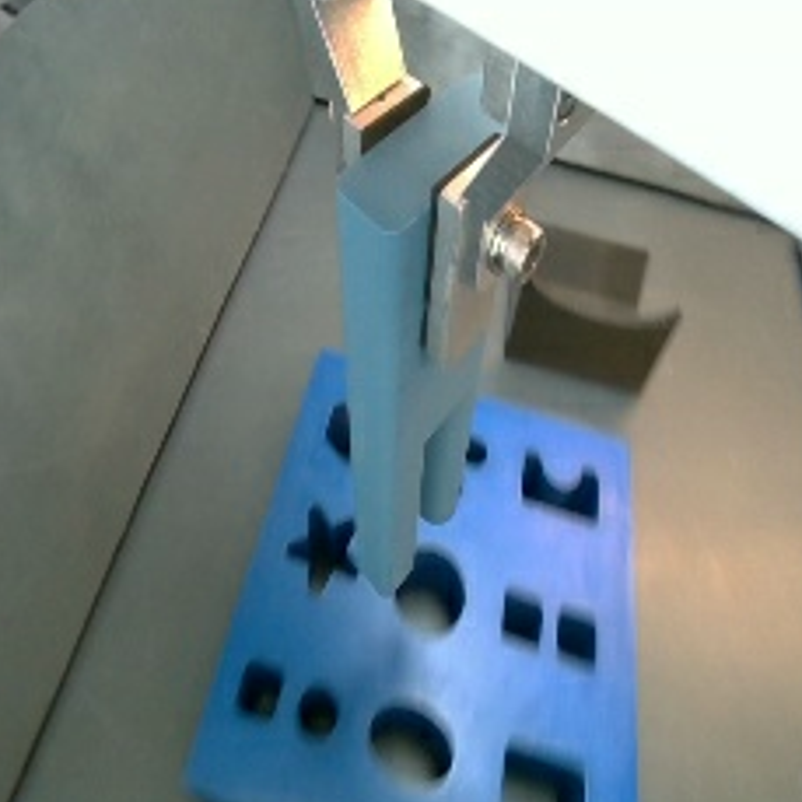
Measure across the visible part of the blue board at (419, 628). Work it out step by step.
Physical span ≈ 23.1 cm
Opposite edges: (246, 578), (636, 692)
Span in the image = √((636 - 246)² + (692 - 578)²) = 406 px
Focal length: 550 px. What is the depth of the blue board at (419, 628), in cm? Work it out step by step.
Distance from the camera = focal length × physical span / span in the image = 550 × 23.1 / 406 = 31.3 cm
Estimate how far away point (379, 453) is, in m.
0.177
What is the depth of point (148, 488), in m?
0.406
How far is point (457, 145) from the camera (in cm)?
12.9
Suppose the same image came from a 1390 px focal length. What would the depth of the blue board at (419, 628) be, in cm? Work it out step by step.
Distance from the camera = focal length × physical span / span in the image = 1390 × 23.1 / 406 = 79.1 cm
